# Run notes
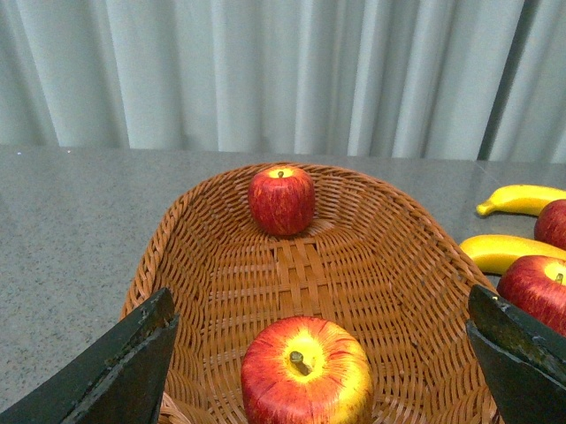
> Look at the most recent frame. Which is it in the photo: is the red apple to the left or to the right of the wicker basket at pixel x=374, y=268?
right
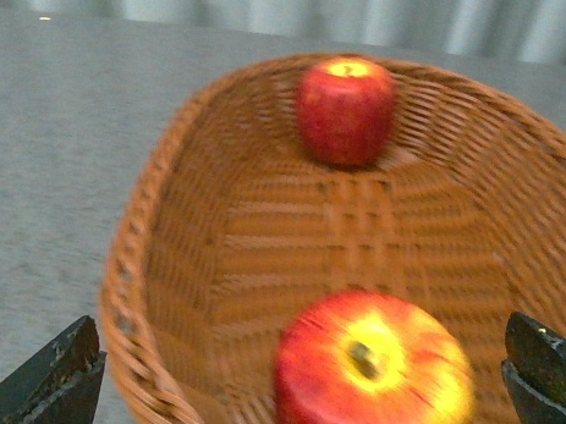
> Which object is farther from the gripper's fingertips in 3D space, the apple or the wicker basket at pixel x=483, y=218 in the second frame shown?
wicker basket
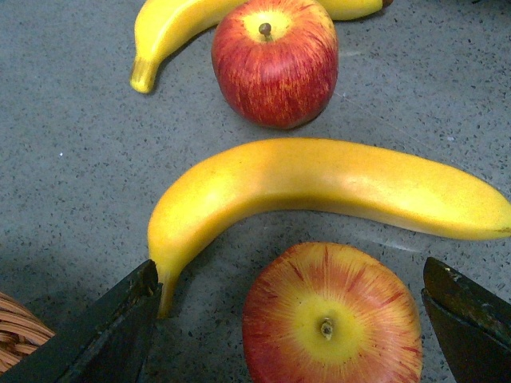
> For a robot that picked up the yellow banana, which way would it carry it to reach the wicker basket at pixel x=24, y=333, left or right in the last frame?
left
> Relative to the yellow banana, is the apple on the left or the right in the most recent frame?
right
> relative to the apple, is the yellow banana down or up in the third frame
up
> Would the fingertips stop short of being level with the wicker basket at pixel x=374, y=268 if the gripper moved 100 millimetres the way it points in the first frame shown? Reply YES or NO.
YES
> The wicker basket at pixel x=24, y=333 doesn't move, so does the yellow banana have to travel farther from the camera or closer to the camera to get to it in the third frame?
closer
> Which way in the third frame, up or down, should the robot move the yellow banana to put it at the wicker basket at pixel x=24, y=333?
down
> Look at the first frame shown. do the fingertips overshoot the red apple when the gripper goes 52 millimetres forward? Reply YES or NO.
NO
